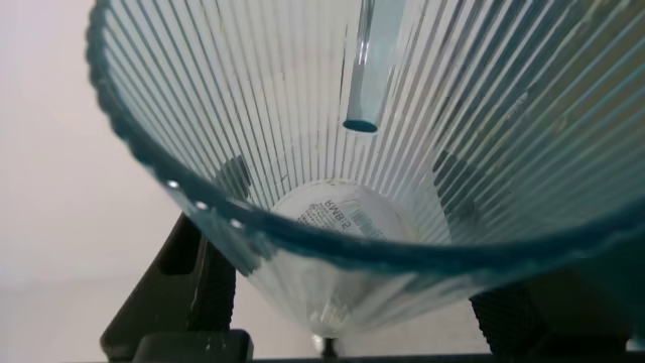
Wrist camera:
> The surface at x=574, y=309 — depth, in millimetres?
68 millimetres.
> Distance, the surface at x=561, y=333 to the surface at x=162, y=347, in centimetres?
7.8 centimetres.
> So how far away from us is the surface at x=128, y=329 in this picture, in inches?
2.6 inches.
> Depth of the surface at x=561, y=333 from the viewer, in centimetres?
6.4 centimetres.
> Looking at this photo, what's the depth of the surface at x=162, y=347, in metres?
0.061 metres.
